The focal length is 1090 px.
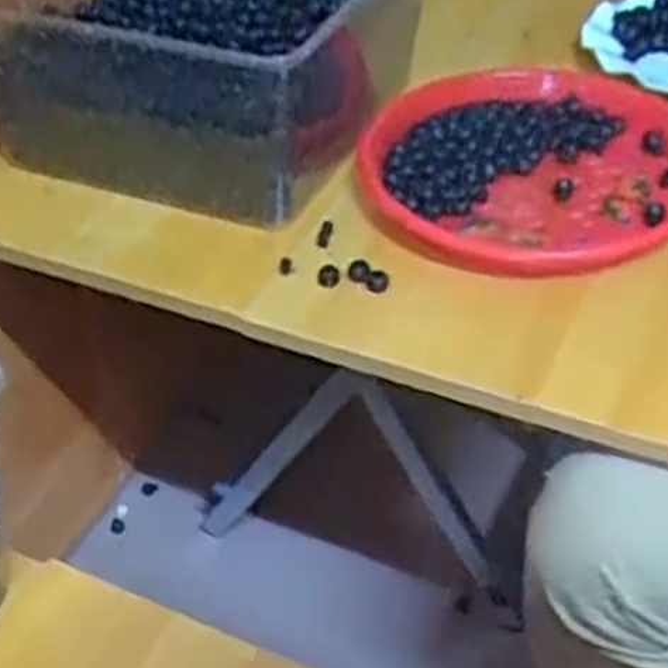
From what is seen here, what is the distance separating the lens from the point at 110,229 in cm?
79.1

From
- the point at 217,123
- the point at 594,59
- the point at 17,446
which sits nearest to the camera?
the point at 217,123

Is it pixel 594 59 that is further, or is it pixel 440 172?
pixel 594 59

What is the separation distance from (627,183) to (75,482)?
0.701 meters

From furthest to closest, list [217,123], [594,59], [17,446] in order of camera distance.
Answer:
1. [17,446]
2. [594,59]
3. [217,123]

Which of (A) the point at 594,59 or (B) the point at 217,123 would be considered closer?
(B) the point at 217,123

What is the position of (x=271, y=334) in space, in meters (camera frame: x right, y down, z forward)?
(-0.042, 0.001, 0.725)

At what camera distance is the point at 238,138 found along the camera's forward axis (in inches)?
29.37

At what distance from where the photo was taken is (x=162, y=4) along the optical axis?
948mm

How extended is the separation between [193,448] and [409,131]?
45.2cm

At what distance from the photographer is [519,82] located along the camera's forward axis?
85.9 cm

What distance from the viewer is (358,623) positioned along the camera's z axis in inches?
47.22

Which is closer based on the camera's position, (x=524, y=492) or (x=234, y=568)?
(x=524, y=492)

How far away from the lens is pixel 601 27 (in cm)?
95.7

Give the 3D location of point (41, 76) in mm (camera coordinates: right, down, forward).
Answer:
(-217, -190, 818)

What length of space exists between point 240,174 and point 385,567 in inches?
22.79

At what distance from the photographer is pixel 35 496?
121.2 centimetres

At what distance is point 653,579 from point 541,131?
37.4cm

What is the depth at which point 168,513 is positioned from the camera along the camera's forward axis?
1.217 metres

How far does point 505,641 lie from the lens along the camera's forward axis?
1.105 metres

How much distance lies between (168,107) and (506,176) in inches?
10.05

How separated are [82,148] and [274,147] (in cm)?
17.8

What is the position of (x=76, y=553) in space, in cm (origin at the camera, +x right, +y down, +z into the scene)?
(-29.7, 25.2, 123.5)
